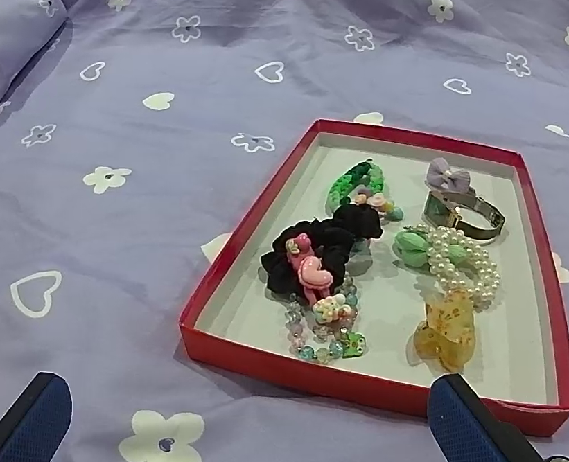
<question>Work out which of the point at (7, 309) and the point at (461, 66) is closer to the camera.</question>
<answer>point at (7, 309)</answer>
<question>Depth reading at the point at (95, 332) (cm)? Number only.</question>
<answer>22.9</answer>
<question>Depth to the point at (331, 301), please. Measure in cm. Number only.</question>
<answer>24.2</answer>
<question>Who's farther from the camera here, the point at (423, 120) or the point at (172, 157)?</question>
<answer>point at (423, 120)</answer>
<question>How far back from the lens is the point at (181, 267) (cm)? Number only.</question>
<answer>27.9</answer>
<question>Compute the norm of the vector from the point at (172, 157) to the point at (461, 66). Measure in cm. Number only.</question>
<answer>41.6</answer>
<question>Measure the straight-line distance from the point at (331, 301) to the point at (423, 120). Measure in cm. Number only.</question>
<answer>30.7</answer>
